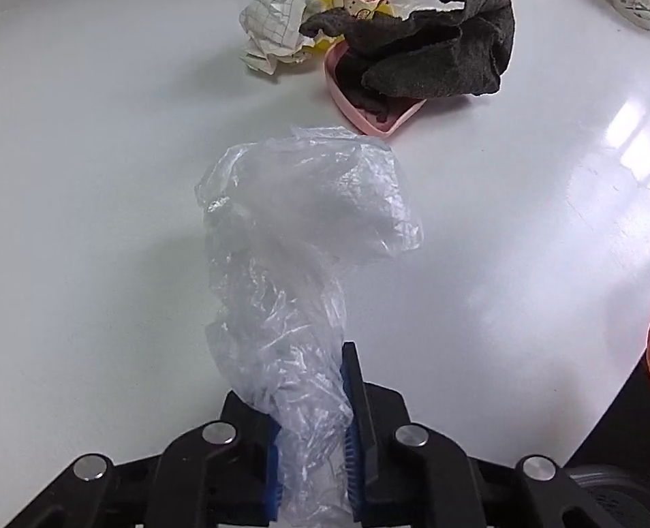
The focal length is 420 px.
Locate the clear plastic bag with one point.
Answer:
(301, 256)

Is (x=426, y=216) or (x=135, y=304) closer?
(x=135, y=304)

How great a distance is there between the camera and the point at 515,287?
0.18 meters

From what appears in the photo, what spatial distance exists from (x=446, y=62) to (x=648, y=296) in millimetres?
172

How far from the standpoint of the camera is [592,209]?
0.21 metres

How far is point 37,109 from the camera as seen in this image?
0.22 meters

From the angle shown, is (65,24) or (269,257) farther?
(65,24)

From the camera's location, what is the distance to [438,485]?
0.07 meters

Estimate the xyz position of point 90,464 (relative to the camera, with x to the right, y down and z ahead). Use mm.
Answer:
(-45, 40, 65)

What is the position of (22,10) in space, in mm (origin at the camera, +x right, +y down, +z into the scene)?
(-317, -263, 290)

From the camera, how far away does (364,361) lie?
16.1cm

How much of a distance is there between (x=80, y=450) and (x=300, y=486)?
104mm

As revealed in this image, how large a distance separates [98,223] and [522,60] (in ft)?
1.05

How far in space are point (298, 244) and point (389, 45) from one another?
0.406 feet

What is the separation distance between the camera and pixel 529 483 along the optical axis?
2.50 inches

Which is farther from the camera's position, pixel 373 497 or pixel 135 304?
pixel 135 304

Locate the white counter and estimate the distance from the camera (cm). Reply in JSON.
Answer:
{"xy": [42, 215], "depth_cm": 18.0}

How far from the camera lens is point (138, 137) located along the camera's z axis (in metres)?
0.21

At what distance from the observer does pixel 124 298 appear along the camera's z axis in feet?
0.54
